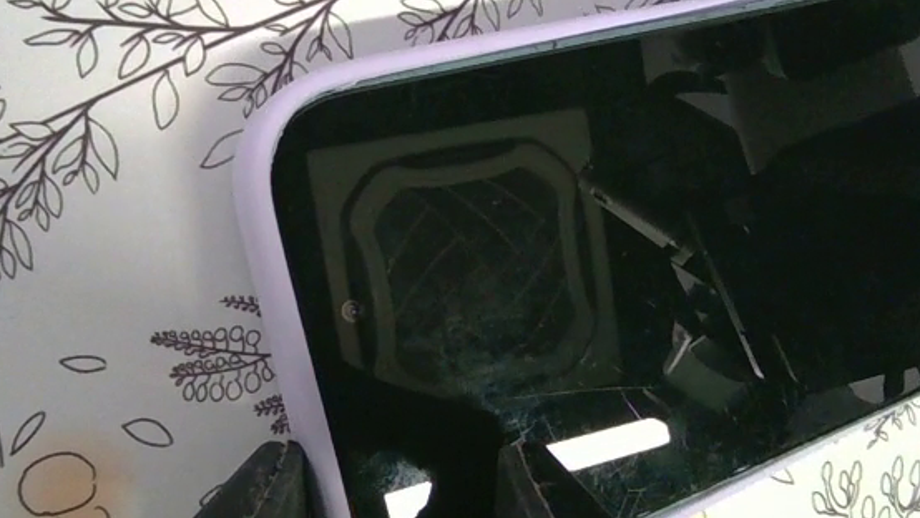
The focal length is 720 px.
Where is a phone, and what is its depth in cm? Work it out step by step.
Position in the image: (640, 234)
Edge pixels: (617, 14), (714, 500)
Apparent size = √((714 − 617)² + (500 − 14)²) = 496 px
True size ≈ 7.8 cm
Distance from the camera = focal length × true size / apparent size = 720 × 7.8 / 496 = 11.3 cm
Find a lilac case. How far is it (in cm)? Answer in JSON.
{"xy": [527, 40], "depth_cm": 10.4}
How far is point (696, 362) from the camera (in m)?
0.112
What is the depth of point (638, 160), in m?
0.108
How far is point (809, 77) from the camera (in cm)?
12.1
